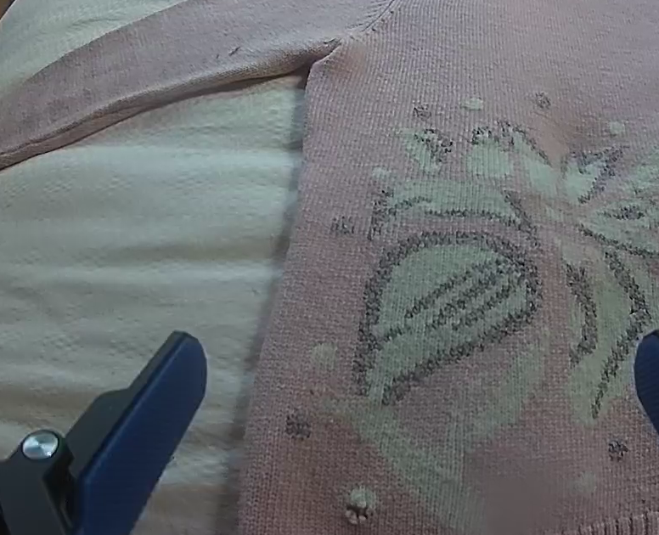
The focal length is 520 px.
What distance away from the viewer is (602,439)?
0.207 meters

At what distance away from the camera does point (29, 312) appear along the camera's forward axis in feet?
0.897

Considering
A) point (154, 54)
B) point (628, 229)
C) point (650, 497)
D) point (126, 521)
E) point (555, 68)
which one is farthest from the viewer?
point (154, 54)

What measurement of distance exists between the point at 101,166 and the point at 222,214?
10.9cm

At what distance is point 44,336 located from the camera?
263 mm

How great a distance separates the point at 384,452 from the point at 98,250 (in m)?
0.194

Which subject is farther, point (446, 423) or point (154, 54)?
point (154, 54)

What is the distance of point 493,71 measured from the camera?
1.029 feet

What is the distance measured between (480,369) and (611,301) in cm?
8.6

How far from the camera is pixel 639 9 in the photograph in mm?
338

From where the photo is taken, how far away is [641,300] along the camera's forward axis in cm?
24.0

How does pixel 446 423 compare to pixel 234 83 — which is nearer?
pixel 446 423

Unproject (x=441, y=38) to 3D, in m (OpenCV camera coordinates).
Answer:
(0.075, -0.160, 0.335)

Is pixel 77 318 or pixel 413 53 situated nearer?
pixel 77 318

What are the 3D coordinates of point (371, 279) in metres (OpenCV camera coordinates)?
(0.019, 0.006, 0.243)

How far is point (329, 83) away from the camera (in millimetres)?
326

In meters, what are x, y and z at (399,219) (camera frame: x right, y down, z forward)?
(0.035, -0.024, 0.258)

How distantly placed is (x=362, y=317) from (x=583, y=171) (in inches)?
6.41

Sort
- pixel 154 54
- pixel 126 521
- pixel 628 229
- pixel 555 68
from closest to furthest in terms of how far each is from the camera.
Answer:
pixel 126 521 < pixel 628 229 < pixel 555 68 < pixel 154 54

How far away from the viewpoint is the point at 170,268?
0.269 meters

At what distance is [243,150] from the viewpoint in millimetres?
314

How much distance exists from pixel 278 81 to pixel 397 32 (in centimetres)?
9.3
